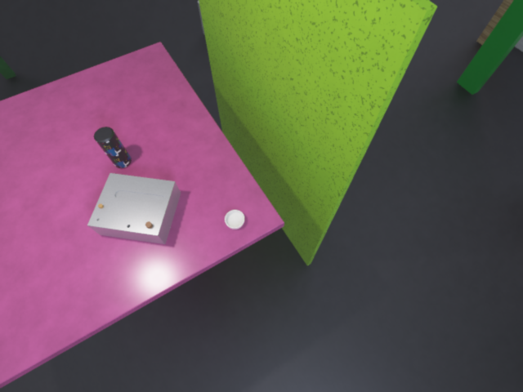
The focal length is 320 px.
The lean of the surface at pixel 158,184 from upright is 90°.
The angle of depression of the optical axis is 63°.
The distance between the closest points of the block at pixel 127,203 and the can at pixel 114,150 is 55mm.
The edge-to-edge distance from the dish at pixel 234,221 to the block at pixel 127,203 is 144mm.
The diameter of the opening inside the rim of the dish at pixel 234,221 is 49mm.
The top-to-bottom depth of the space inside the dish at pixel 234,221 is 11mm.
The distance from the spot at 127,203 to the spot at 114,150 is 165mm.
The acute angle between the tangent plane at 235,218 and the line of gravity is 90°.
